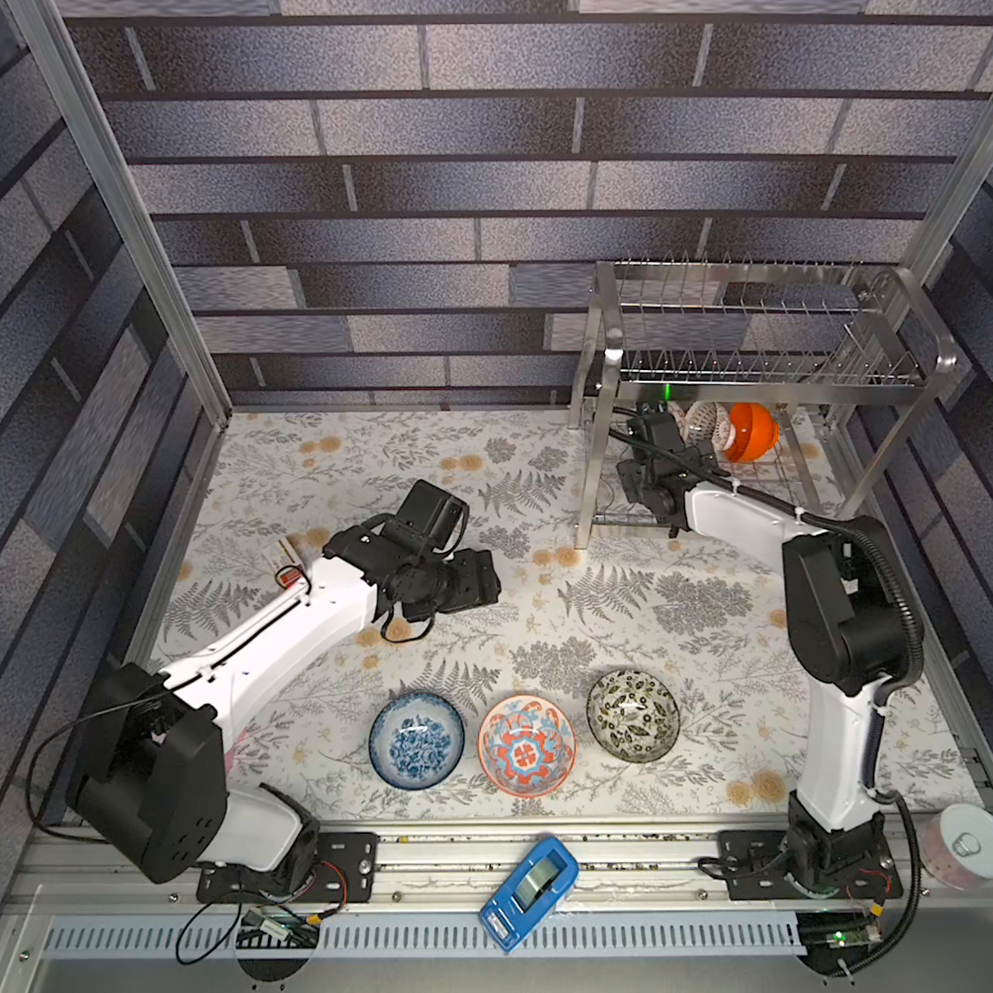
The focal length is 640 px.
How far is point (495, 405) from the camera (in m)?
1.271
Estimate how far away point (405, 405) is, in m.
1.271
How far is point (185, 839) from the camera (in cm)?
43.7
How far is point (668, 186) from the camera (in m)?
0.951
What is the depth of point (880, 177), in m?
0.935
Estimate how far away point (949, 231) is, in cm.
95.9
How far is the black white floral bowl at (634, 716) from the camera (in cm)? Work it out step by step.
Endpoints: (600, 749), (667, 682)
Real size ≈ 12.2 cm
Apparent size = sqrt((667 - 600)^2 + (749 - 682)^2) = 95 px
Depth = focal length * real size / apparent size = 640 * 12.2 / 95 = 82.2 cm
